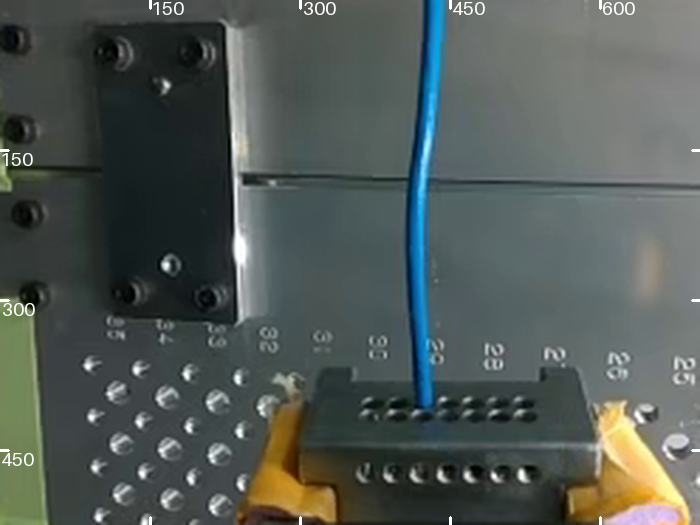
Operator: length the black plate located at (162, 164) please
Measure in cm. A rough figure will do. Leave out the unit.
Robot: 10
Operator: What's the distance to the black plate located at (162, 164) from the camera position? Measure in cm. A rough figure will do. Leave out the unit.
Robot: 29
